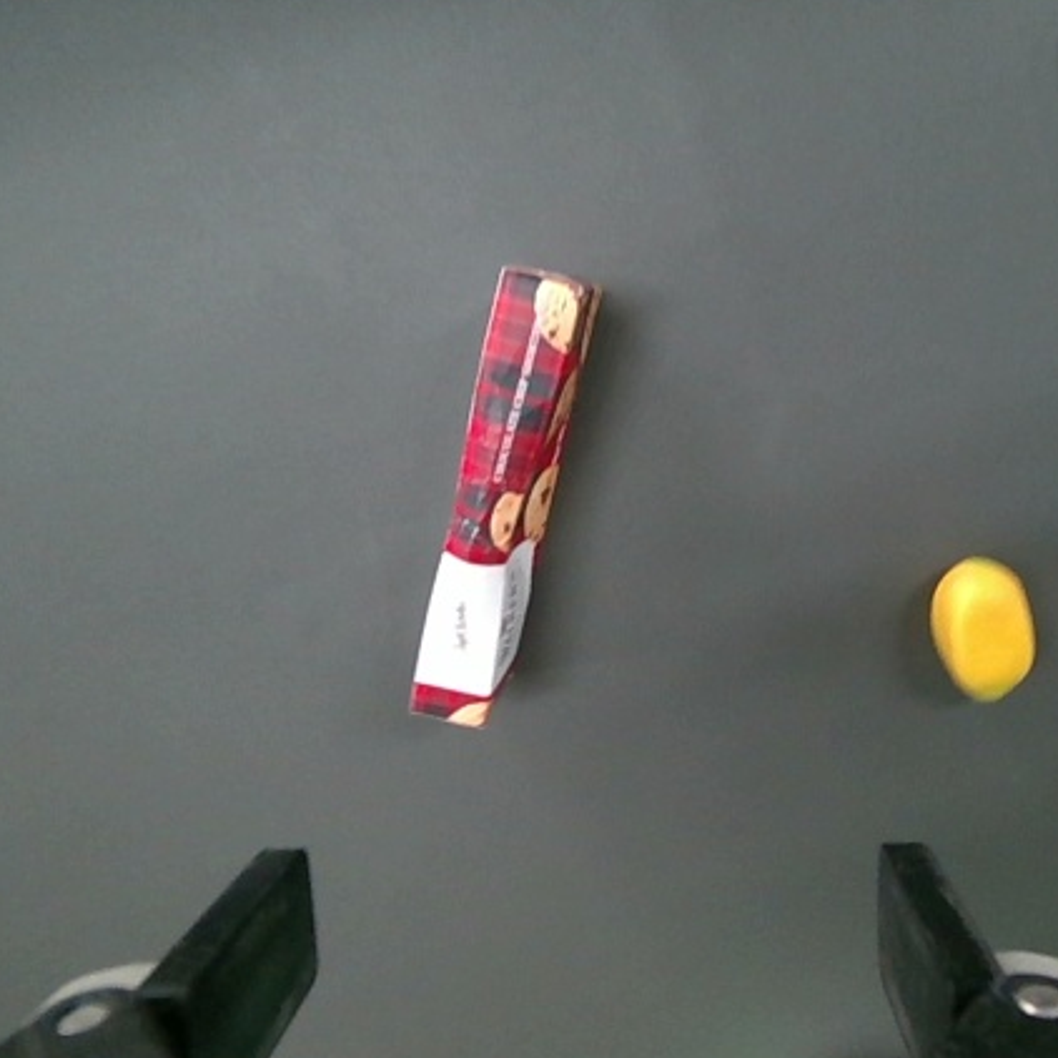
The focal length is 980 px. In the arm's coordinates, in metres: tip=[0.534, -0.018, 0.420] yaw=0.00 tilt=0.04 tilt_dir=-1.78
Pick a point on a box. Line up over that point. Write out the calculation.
Box: at (500, 495)
Where the gripper would land: (640, 479)
Error right in the picture ≈ -0.067 m
Error up in the picture ≈ 0.006 m
Picture right, in the arm's axes = (cos(yaw), sin(yaw)) = (cos(0.00), sin(0.00)) = (1.000, 0.000)
Picture up, in the arm's axes = (-sin(yaw), cos(yaw)) = (0.000, 1.000)
Move = error right × picture right + error up × picture up = -0.067 × (1.000, 0.000) + 0.006 × (0.000, 1.000) = (-0.067, 0.006) m
New position = tip + move = (0.534, -0.018) + (-0.067, 0.006) = (0.467, -0.012) m
Distance to move = √((-0.067)² + 0.006²) = 0.067 m
Lined up before moving (within 0.02 m)? 0.067 ≥ 0.02, so no
